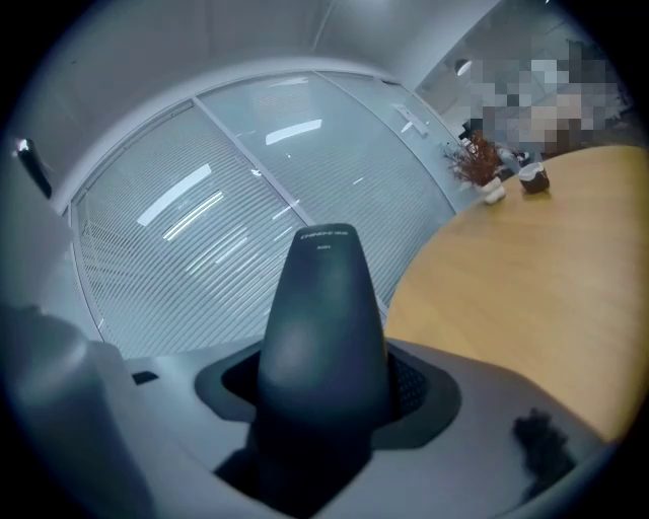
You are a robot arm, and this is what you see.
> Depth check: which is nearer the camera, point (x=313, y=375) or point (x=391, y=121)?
point (x=313, y=375)
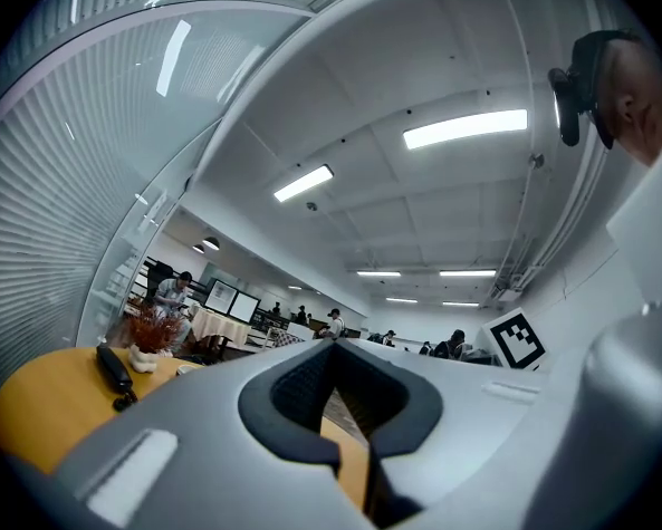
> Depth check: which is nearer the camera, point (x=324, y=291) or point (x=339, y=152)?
point (x=339, y=152)
